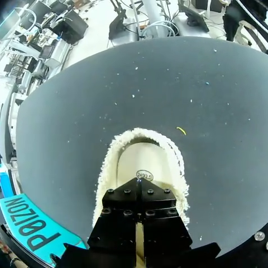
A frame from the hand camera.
Query: The pale insole near [143, 162] and the surface at [126, 175]: distance in millimeters? Just the number.
Result: 20
Query: If you stretched a string from the surface at [162, 63] straight to the surface at [72, 85], how long would it be in millimeters? Just the number.
Result: 163
Query: How far is the surface at [228, 182] from the surface at [58, 219] in millimeters? Just the number.
Result: 364
Query: So how far away from us is the pale insole near [143, 162] in this picture in millimeters? Just the number.
Result: 97
